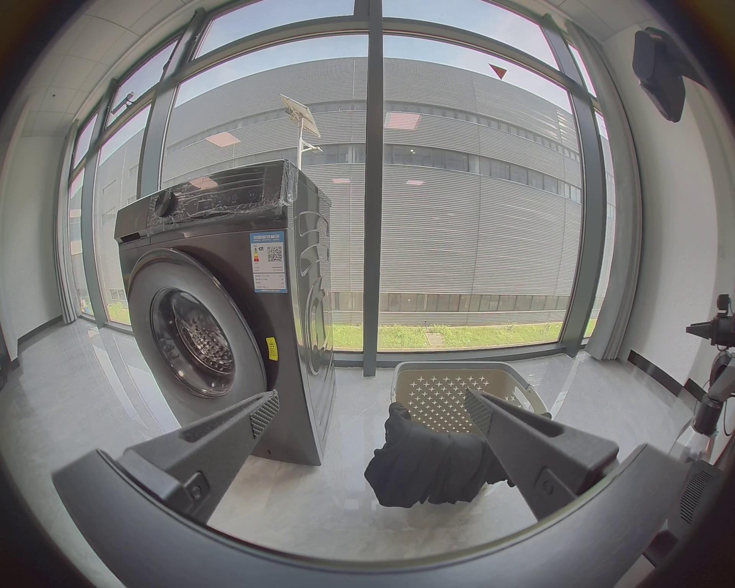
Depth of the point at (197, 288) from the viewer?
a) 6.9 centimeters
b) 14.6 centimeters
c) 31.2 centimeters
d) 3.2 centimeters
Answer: c
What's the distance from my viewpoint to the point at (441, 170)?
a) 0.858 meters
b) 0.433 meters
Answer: a
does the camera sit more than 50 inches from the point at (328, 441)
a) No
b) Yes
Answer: a
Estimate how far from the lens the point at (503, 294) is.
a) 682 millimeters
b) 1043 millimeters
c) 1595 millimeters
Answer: b
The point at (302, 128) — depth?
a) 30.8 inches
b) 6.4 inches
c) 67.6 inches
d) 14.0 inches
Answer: a
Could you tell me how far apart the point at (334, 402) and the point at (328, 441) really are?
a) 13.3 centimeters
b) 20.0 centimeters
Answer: b
